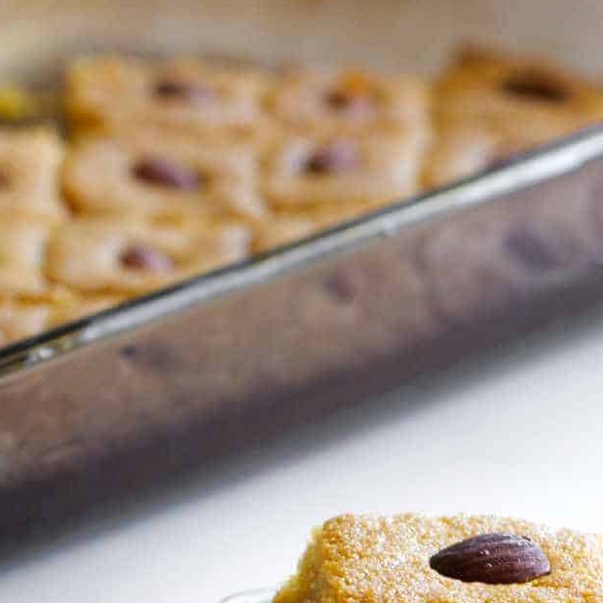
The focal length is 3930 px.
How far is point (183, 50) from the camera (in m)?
1.07
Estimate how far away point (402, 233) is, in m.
0.79
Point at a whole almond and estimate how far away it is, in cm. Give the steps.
Location: (491, 559)
Endpoints: (429, 561), (547, 559)
Apparent size = sqrt((547 - 429)**2 + (561 - 559)**2) = 118 px
Physical size ~ 2.1 cm
Depth = focal length * physical size / apparent size = 3930 * 2.1 / 118 = 69.9 cm
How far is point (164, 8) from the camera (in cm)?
108.4
